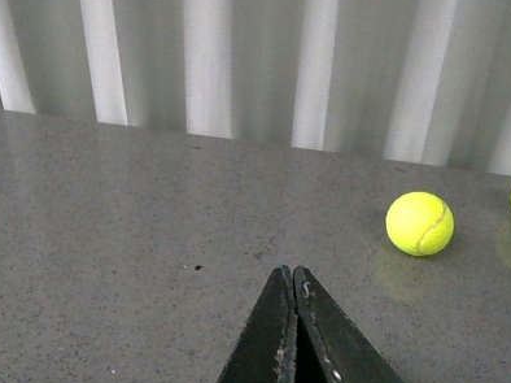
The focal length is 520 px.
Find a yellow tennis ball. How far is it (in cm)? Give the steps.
Pixel: (419, 217)
Endpoints: (385, 223), (453, 223)
Size in pixels = 453 − 385 = 68 px
Physical size ≈ 6.6 cm
Depth = focal length × physical size / size in pixels = 520 × 6.6 / 68 = 50.5 cm
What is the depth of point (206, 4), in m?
0.665
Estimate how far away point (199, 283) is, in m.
0.500
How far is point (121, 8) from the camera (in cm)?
68.5
